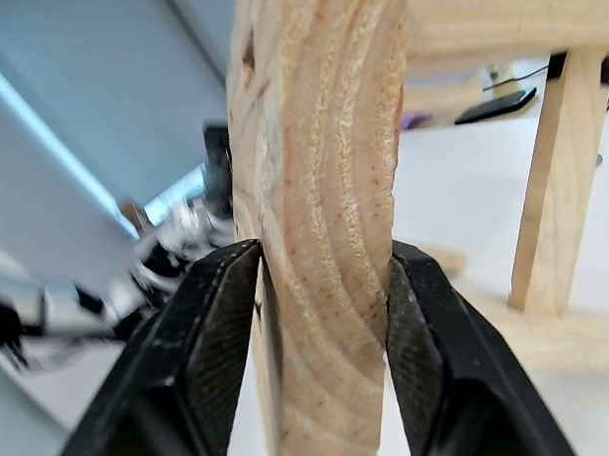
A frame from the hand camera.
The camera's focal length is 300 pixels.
1. The point at (29, 328): less than 0.8 meters from camera? Reply YES or NO.
YES
2. what is distance between the leg near (556, 187) and the point at (305, 349)
Measure in m. Number only.
0.144
3. Estimate depth: the leg near (556, 187). Measure in m. Number only.
0.141
4. Give me the range from the camera to the point at (370, 314). Measure in m. Number only.
0.075
5. Give the depth of the point at (558, 268) relative to the camera. Measure in m. Number only.
0.150
6. I want to know how far the point at (305, 349) is from the camera. Measure in m. Number only.
0.077
7. Does the point at (418, 330) lie beyond 0.11 meters of the camera? Reply YES or NO.
NO
8. What's the camera depth reading for the point at (467, 42) in m? Number only.
0.098
